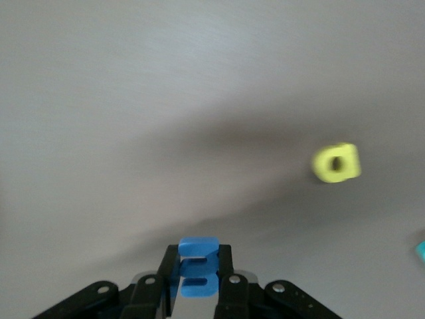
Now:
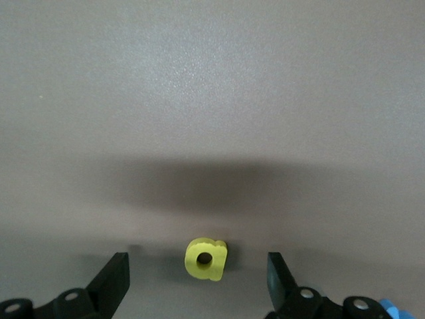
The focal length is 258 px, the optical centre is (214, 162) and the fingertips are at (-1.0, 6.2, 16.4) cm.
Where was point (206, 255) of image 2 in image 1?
[336, 159]
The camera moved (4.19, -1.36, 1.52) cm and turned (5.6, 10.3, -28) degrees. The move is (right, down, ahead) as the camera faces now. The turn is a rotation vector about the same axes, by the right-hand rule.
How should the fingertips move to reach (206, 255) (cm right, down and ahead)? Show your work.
In image 1: (336, 159)
Lens distortion: small
Without the rotation = (336, 159) rotated by (-5.6, -10.3, 28) degrees = (268, 227)
Shift in x = 268 - 206 = 62 px
Pixels from centre = 268 - 214 = 54 px
Depth = (focal length * move right - pixels from centre * move ahead) / shift = (258 * 4.19 - 54 * 1.52) / 62 = (1081.02 - 82.08) / 62 = 998.94 / 62 = 16.1 cm
Right of the camera = (x - centre x) * depth / focal length = (206 - 214) * 16.1 / 258 = -0.5 cm
Down from the camera = (y - centre y) * depth / focal length = (255 - 162) * 16.1 / 258 = 5.8 cm
Offset = (right, down, depth) - fingertips = (-0.5, 5.8, 16.1) - (-1.0, 6.2, 16.4) = (0.5, -0.4, -0.3) cm
If I closed now, would that point be between the fingertips? yes
